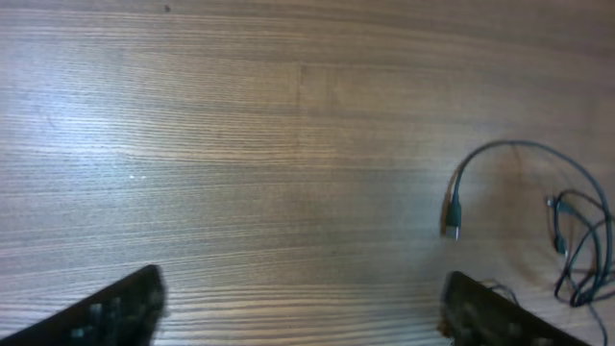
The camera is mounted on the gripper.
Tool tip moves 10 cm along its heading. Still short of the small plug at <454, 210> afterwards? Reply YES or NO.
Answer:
YES
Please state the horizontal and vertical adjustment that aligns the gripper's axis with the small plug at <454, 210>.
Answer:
Move 16.3 cm right and 11.7 cm down.
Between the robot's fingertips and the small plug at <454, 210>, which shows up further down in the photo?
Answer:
In the photo, the robot's fingertips appear further down.
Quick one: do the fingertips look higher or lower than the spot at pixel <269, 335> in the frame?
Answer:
The fingertips are higher in the frame.
